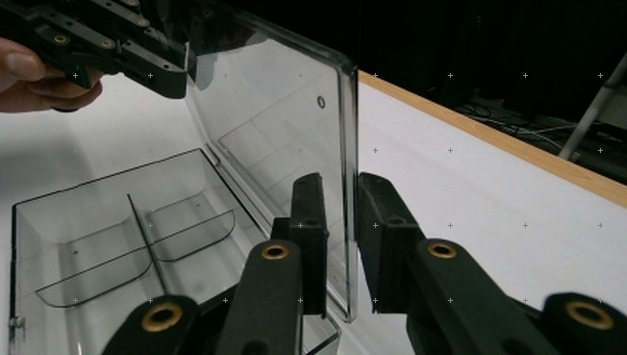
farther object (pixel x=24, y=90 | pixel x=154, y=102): Pixel x=154, y=102
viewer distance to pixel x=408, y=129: 37.9 cm
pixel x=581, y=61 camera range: 148.4 cm
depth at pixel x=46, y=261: 22.3 cm
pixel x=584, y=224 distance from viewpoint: 27.1 cm
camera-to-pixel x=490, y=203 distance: 28.6 cm
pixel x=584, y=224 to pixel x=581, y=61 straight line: 169.2 cm
